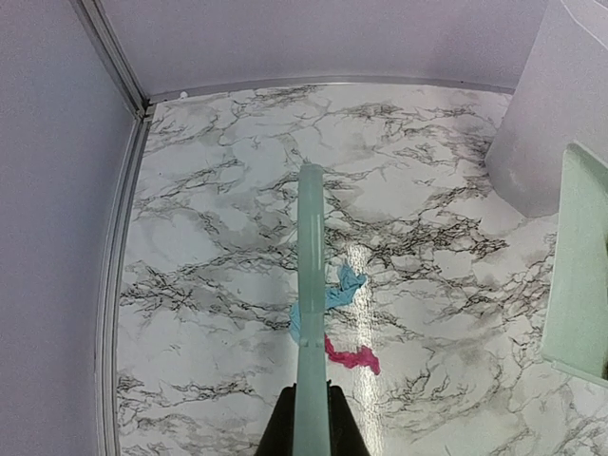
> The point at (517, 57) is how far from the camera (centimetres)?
47.2 centimetres.
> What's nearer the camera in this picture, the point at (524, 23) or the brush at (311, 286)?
The brush at (311, 286).
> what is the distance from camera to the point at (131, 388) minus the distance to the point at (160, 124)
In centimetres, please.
-15.9 centimetres.
